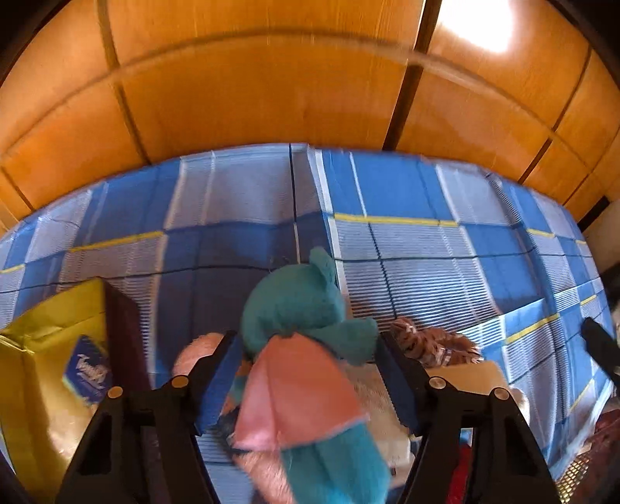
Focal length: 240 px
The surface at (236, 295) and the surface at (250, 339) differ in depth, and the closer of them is the surface at (250, 339).
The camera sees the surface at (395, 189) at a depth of 0.25 meters.
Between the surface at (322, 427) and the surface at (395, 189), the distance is 0.25 meters.
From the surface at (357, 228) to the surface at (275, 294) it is 0.13 meters.
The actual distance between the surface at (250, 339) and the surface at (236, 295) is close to 0.07 meters.
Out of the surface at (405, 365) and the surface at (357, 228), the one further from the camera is the surface at (357, 228).
